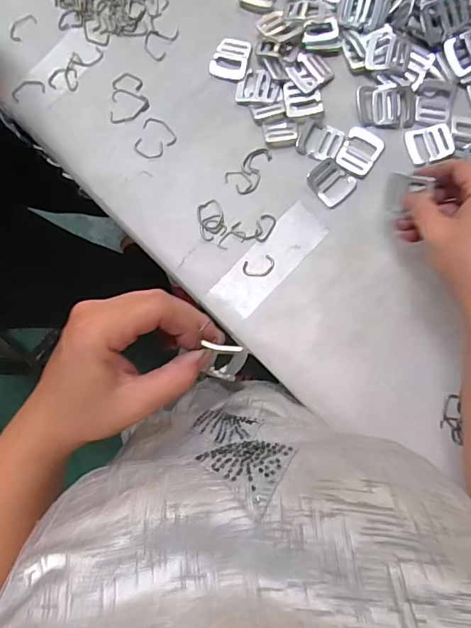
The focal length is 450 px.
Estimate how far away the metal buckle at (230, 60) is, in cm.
46.9
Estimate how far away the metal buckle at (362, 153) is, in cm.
45.5
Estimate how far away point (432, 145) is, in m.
0.447
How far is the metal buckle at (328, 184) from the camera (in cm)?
45.5
